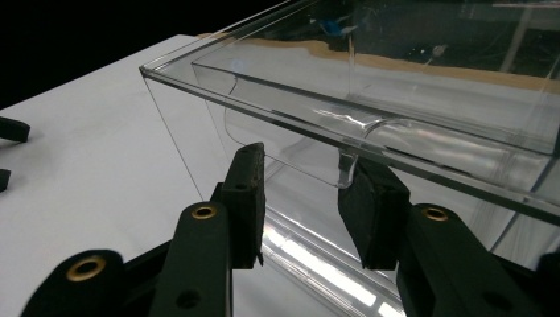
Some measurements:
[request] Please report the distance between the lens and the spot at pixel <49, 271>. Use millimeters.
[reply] Maybe 196 millimeters.
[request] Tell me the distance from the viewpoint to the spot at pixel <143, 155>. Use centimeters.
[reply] Somewhere near 28.3 centimeters.
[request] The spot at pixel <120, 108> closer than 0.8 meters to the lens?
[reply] yes
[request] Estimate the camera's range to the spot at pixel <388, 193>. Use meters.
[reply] It's 0.071 meters away.
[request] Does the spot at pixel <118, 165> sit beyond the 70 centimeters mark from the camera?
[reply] no
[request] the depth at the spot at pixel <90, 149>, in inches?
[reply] Approximately 12.1 inches.
